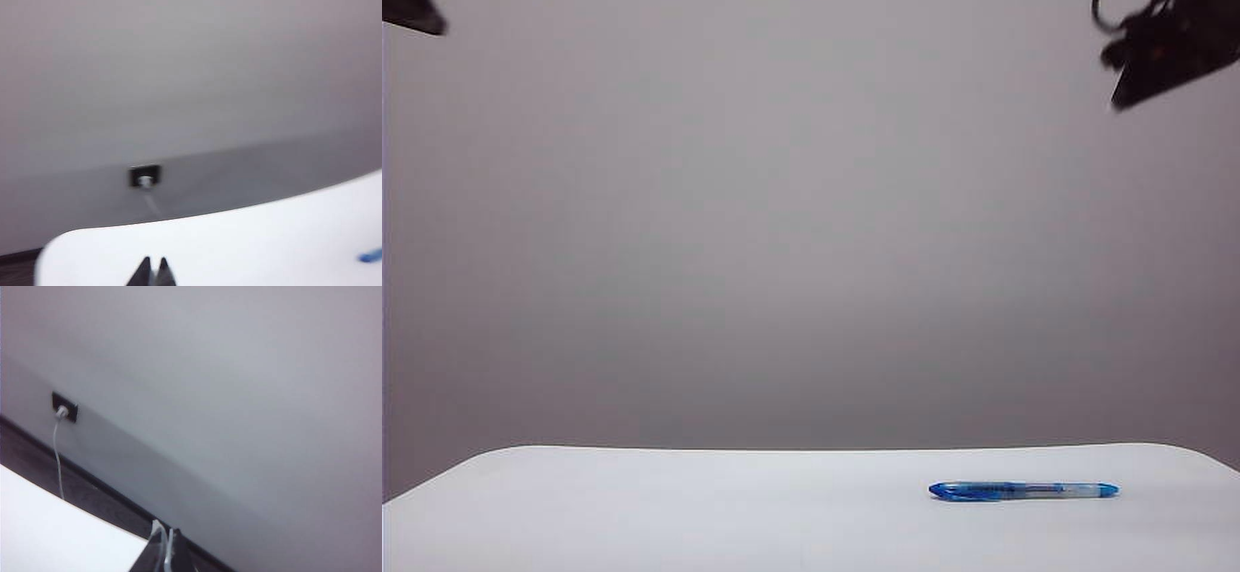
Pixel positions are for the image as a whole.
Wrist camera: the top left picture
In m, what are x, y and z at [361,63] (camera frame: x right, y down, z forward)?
(0.436, -0.203, 0.846)

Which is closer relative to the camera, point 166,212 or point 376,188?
point 376,188

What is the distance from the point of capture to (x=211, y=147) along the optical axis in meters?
0.926

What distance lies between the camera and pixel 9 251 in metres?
1.066

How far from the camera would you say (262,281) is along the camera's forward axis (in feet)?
1.493

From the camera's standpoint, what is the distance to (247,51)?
2.382ft

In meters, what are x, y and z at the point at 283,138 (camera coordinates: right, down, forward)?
(0.276, -0.015, 0.982)

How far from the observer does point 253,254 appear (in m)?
0.482

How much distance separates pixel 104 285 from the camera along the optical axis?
0.431 meters

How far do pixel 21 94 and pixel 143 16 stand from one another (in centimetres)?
29.3

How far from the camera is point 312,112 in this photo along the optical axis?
0.937m

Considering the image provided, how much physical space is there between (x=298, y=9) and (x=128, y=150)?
51.8 cm

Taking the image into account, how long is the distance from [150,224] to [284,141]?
0.618 meters

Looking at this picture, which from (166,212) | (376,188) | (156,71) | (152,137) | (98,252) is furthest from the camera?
(166,212)

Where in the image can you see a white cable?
(145, 179)

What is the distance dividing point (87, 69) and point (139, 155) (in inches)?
11.75

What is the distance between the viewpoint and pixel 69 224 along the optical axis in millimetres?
1027
